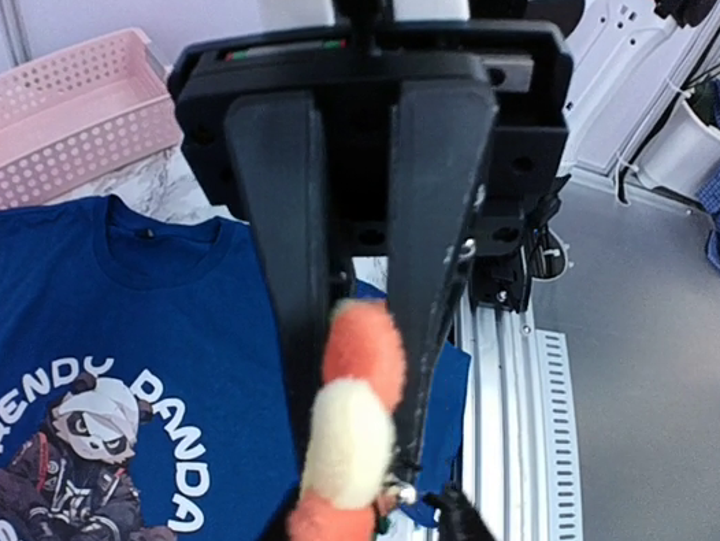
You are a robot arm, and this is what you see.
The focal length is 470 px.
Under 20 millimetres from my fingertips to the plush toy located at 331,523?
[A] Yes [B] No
[B] No
